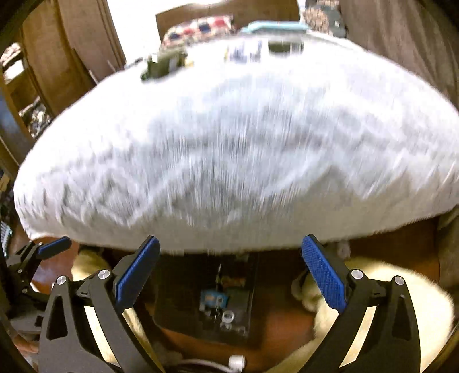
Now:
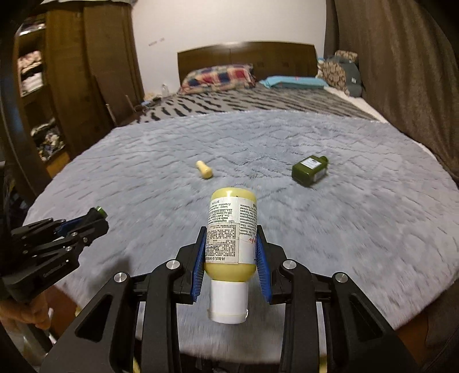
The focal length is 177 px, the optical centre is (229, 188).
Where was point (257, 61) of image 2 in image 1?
[237, 11]
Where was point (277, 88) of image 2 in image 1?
[259, 33]
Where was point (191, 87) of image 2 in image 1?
[172, 41]
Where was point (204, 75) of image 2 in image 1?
[184, 28]
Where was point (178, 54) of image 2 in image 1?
[157, 15]
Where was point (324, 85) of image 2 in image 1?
[306, 28]
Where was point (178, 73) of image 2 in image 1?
[157, 32]
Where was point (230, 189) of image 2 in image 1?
out of view
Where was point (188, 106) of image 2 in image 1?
hidden
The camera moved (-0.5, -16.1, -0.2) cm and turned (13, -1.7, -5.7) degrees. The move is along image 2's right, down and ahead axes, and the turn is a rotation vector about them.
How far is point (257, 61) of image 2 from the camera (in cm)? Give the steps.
Match in image 1: (237, 11)
Lens distortion: too large to triangulate
Estimated depth ≈ 145.2 cm
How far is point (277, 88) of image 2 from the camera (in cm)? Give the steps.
Match in image 1: (259, 33)
Lens distortion: too large to triangulate
Estimated depth ≈ 122.7 cm
